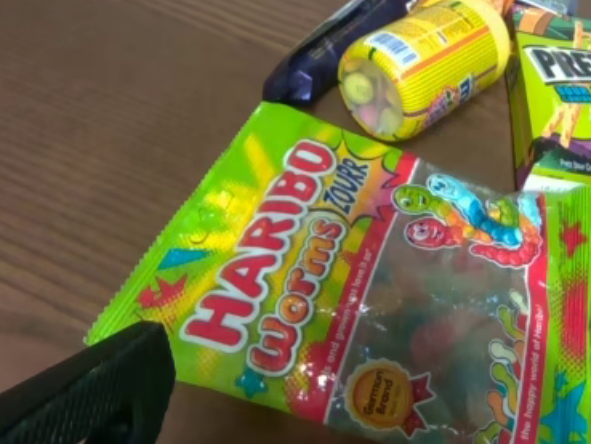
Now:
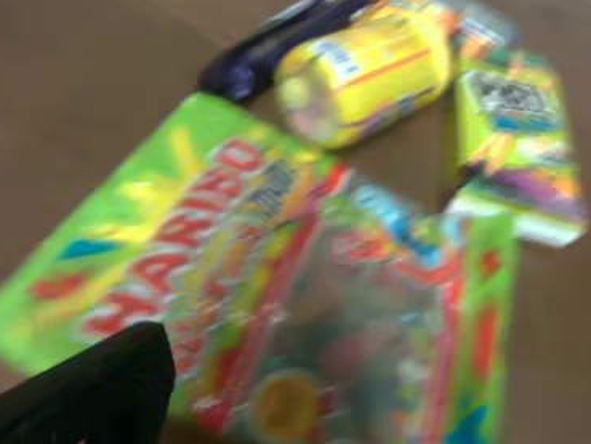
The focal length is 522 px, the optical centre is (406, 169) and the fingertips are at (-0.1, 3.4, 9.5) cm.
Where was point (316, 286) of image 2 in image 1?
[397, 275]
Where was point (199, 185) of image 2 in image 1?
[276, 188]
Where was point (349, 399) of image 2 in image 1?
[442, 384]
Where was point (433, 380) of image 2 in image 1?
[524, 361]
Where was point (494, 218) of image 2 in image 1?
[572, 192]
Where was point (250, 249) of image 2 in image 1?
[330, 245]
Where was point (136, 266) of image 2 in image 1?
[228, 270]
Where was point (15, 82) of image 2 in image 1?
[104, 113]
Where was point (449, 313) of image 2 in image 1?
[535, 291]
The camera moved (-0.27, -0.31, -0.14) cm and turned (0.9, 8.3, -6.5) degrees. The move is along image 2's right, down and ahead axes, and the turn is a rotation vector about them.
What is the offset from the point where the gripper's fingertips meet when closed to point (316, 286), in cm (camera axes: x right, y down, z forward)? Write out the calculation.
In image 1: (397, 275)
Lens distortion: small
Without the rotation = (397, 275) rotated by (-0.9, -8.3, 6.5) degrees = (308, 279)
Shift in x = 308 − 316 = -8 px, too small to triangulate
Depth by eye ≈ 21.4 cm
Right of the camera = (x − centre x) × depth ÷ focal length = (316 − 406) × 21.4 ÷ 522 = -3.7 cm
Down from the camera = (y − centre y) × depth ÷ focal length = (286 − 169) × 21.4 ÷ 522 = 4.8 cm
From the fingertips = (right, down, depth) − fingertips = (-3.7, 4.8, 21.4) − (-0.1, 3.4, 9.5) = (-3.6, 1.4, 11.9) cm
Between the fingers? no
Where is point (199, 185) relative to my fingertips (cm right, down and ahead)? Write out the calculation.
In image 1: (276, 188)
Lens distortion: small
Without the rotation = (276, 188) rotated by (-0.9, -8.3, 6.5) degrees = (190, 177)
Shift in x = 190 − 199 = -9 px, too small to triangulate
Depth by eye ≈ 23.1 cm
Right of the camera = (x − centre x) × depth ÷ focal length = (199 − 406) × 23.1 ÷ 522 = -9.2 cm
Down from the camera = (y − centre y) × depth ÷ focal length = (185 − 169) × 23.1 ÷ 522 = 0.7 cm
From the fingertips = (right, down, depth) − fingertips = (-9.2, 0.7, 23.1) − (-0.1, 3.4, 9.5) = (-9.1, -2.7, 13.6) cm
Between the fingers? no
